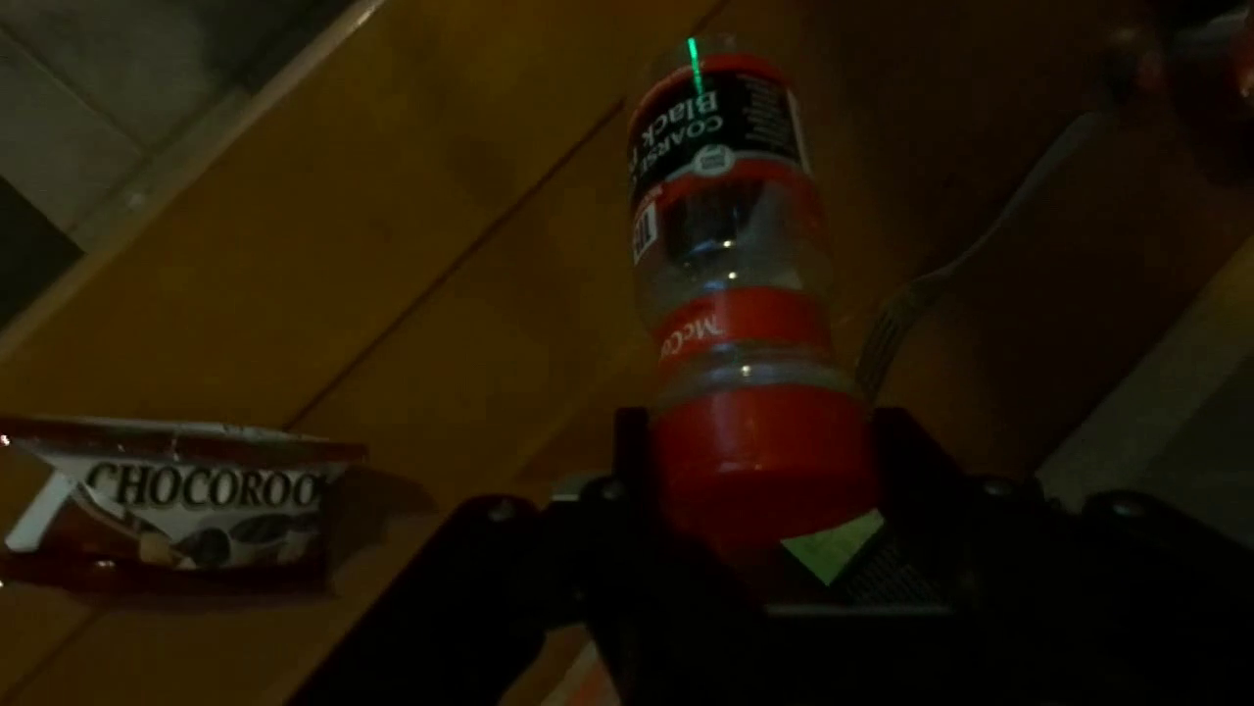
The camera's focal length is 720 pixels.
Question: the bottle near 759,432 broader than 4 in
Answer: No.

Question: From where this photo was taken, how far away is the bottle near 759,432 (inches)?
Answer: 6 in.

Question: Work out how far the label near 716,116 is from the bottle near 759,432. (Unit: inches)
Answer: 4 in.

